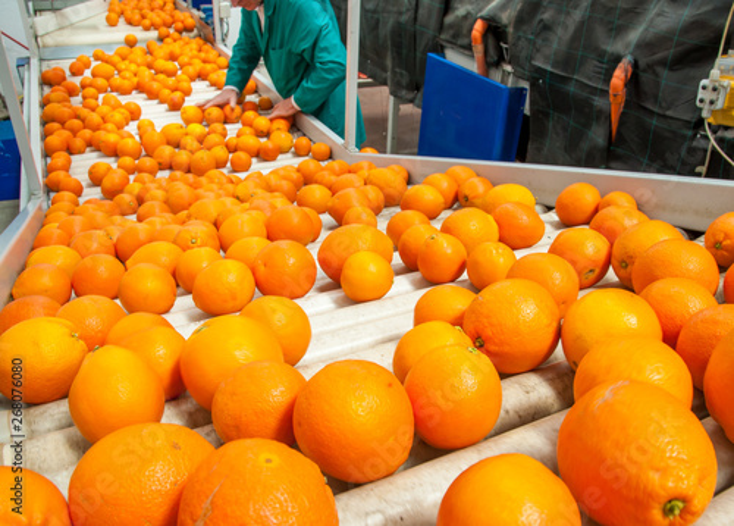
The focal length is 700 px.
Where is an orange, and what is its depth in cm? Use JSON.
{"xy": [354, 420], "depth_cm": 44.6}
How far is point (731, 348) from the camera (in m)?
0.459
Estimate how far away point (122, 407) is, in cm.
48.0
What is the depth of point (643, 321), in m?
0.511
